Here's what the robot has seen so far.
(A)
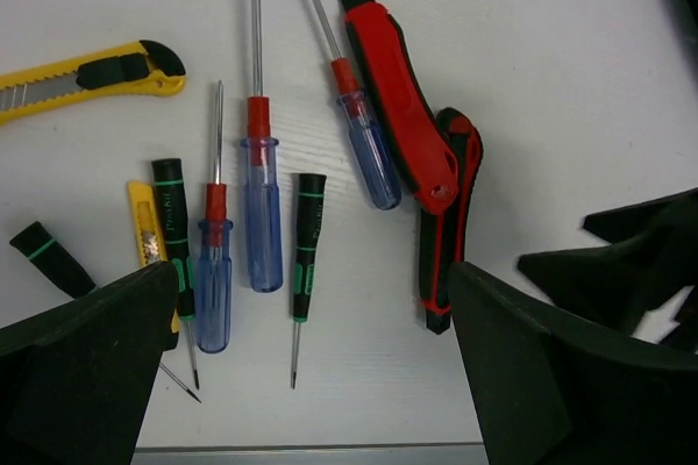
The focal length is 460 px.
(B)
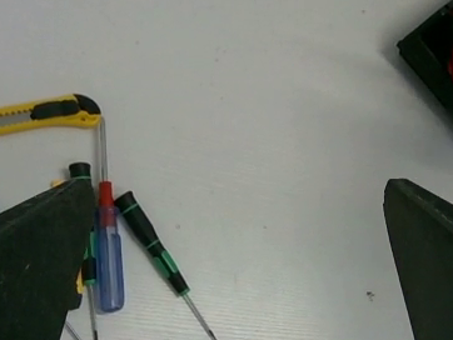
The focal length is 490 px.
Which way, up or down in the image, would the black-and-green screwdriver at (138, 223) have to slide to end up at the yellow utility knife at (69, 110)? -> up
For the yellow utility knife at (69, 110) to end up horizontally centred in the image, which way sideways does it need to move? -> right
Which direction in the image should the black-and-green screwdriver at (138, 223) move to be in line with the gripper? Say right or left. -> right
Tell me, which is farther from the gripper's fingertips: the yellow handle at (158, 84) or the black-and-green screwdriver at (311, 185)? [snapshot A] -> yellow handle
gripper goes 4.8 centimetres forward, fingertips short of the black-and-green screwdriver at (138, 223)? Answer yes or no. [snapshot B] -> Yes
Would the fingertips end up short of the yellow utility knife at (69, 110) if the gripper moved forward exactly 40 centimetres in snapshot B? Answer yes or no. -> No
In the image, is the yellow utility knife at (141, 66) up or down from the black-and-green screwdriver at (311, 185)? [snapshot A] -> up
